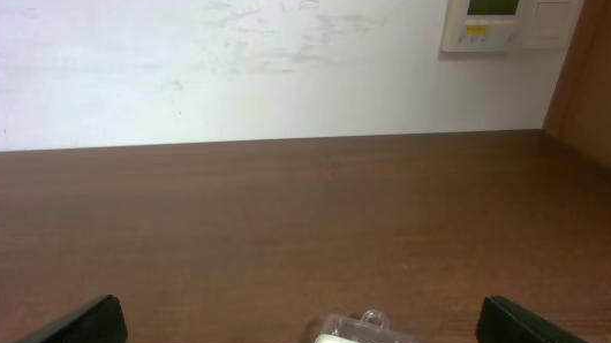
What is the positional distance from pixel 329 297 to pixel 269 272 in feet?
0.21

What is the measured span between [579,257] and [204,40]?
540mm

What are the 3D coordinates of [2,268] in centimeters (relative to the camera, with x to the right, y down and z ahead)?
(-29.1, 9.4, 34.9)

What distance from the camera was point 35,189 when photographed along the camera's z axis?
0.48m

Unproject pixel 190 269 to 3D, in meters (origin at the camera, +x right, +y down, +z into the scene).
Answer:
(-0.110, 0.095, 0.356)

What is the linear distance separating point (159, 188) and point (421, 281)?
0.34 metres

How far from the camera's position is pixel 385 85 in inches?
24.76

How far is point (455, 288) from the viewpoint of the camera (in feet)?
1.13

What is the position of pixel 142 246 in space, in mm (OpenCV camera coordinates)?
(-170, 79, 383)

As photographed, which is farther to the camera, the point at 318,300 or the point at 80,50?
the point at 80,50

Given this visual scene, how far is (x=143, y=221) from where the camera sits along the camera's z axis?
422 mm

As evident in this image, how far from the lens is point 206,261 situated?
14.41 inches

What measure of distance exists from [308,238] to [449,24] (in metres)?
0.42

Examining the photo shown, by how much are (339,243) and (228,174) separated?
0.679ft

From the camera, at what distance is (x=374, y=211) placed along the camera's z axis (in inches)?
17.82

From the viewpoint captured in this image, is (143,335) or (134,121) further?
(134,121)

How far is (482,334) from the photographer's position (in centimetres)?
9.3

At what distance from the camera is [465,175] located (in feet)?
1.77

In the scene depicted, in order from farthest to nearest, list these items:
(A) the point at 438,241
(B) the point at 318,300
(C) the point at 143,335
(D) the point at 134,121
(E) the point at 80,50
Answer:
1. (D) the point at 134,121
2. (E) the point at 80,50
3. (A) the point at 438,241
4. (B) the point at 318,300
5. (C) the point at 143,335

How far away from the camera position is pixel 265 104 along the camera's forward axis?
0.61 meters

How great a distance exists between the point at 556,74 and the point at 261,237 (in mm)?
612

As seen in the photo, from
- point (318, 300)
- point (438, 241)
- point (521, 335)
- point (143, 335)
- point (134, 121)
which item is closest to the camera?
point (521, 335)
